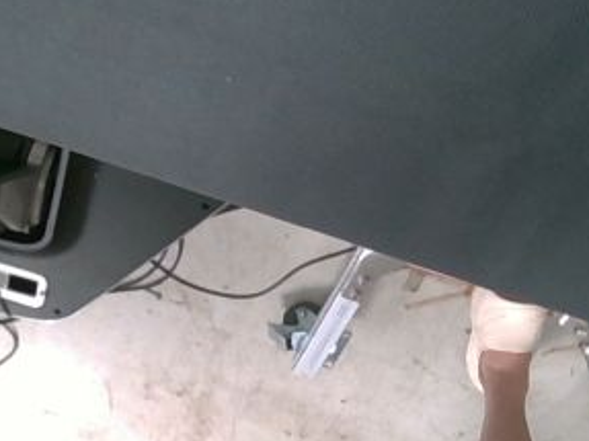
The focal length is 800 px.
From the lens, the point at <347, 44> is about 0.7 feet away.
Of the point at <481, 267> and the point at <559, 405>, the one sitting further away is the point at <559, 405>.
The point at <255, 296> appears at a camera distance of 4.9 feet.
